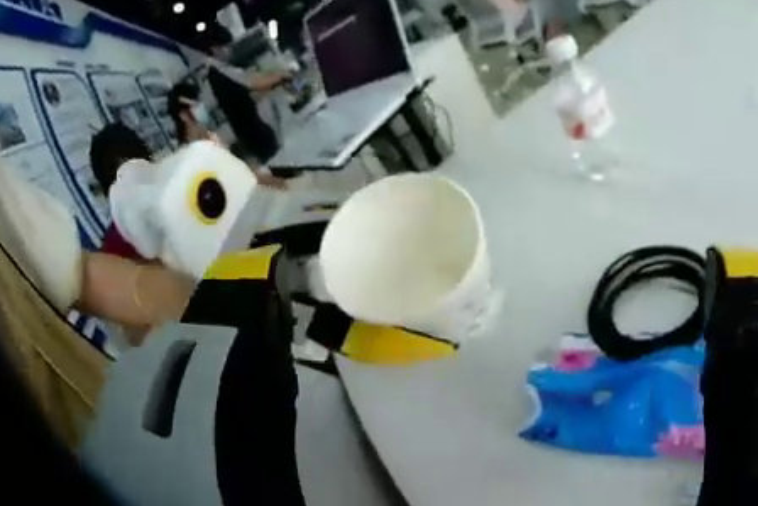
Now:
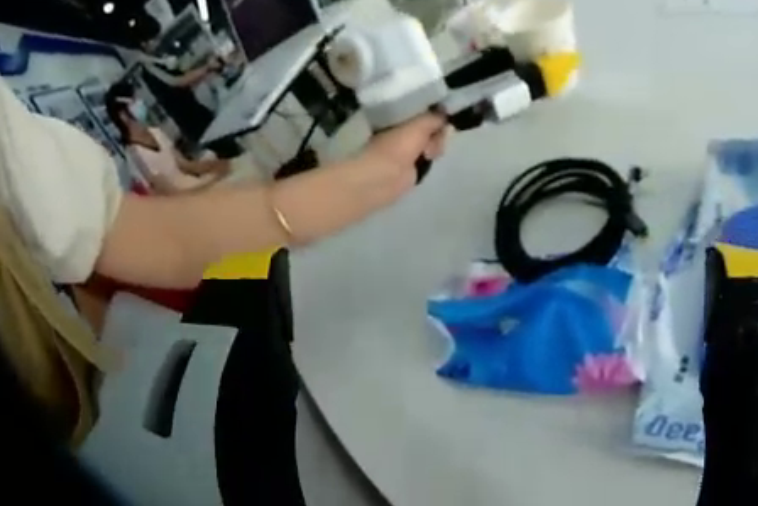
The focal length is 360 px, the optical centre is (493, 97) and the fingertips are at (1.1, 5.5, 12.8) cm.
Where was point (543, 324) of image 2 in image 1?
[635, 397]
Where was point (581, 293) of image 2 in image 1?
[674, 372]
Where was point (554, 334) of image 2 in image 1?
[643, 407]
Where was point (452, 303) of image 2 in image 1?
[549, 373]
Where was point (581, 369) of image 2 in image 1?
[663, 437]
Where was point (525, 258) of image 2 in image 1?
[617, 336]
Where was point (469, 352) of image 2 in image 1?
[558, 418]
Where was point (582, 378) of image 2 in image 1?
[664, 444]
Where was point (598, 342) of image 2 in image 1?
[684, 415]
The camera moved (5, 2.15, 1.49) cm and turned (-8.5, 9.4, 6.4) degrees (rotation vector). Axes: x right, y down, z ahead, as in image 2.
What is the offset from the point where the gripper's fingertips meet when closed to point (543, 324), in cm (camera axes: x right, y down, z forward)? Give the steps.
Match in image 1: (635, 397)
Lens distortion: too large to triangulate
Estimated depth: about 16.6 cm
Right of the camera: about 2.7 cm
Down from the camera: about 12.3 cm
From the fingertips = (right, down, depth) - fingertips = (2.7, 12.3, 16.6) - (1.1, 5.5, 12.8) = (1.6, 6.8, 3.8) cm
If I closed now, would that point be between the fingertips? no
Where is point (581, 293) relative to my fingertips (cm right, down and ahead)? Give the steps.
Match in image 1: (674, 372)
Lens distortion: too large to triangulate
Estimated depth: about 16.8 cm
Right of the camera: about 4.7 cm
Down from the camera: about 10.5 cm
From the fingertips = (right, down, depth) - fingertips = (4.7, 10.5, 16.8) - (1.1, 5.5, 12.8) = (3.6, 5.0, 4.0) cm
If I closed now, would that point be between the fingertips? no
